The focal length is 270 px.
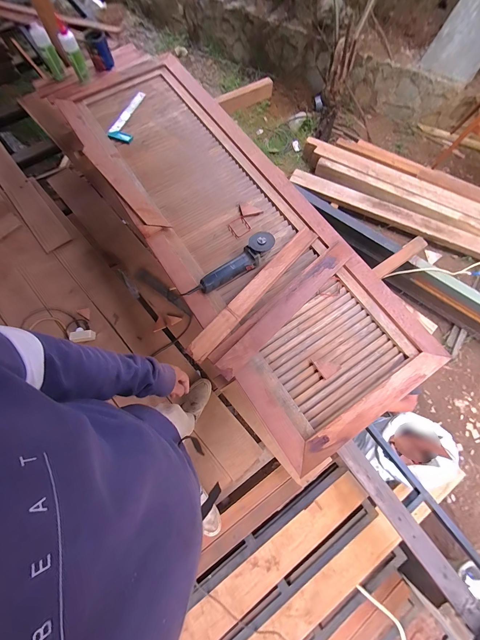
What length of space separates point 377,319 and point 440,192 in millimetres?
1901

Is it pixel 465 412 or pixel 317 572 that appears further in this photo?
pixel 465 412

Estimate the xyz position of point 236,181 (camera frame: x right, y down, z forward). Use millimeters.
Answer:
(-15, -551, 1055)

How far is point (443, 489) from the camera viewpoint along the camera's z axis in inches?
56.95

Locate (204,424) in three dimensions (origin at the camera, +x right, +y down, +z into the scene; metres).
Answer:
(-0.166, 0.492, 1.255)

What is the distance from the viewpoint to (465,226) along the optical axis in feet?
6.57

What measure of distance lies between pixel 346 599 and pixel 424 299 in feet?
6.26

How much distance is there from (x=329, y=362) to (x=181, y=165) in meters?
0.97

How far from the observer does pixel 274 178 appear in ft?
3.31

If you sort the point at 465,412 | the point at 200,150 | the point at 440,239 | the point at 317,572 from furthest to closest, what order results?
1. the point at 440,239
2. the point at 465,412
3. the point at 317,572
4. the point at 200,150

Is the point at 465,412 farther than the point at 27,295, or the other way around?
the point at 465,412

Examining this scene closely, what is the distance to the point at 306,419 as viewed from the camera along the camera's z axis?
0.78 meters

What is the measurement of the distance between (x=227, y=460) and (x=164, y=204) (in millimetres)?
1119

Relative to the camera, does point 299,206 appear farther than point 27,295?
No

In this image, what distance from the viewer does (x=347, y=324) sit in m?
0.88

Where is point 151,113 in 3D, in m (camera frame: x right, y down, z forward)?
(-0.389, -0.905, 1.161)

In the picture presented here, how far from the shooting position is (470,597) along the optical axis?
1053 millimetres

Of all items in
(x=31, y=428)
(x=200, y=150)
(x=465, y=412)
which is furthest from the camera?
(x=465, y=412)

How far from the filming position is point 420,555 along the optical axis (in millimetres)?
1116

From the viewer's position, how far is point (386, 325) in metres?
0.86

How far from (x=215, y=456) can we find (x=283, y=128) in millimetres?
2693

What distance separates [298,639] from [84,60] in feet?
9.62

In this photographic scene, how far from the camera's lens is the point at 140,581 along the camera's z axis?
0.22 meters
